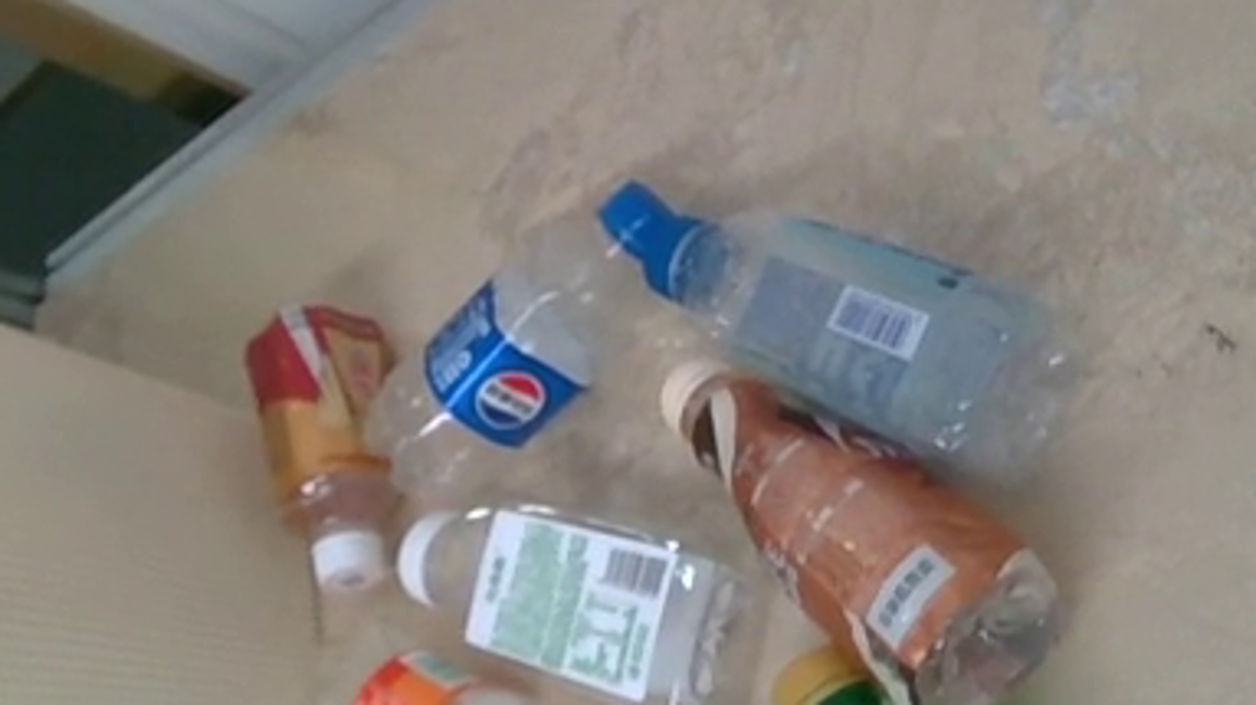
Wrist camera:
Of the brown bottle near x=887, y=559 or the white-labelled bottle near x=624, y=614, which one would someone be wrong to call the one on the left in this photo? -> the brown bottle
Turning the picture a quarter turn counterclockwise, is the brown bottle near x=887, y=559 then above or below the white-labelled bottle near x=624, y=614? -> above
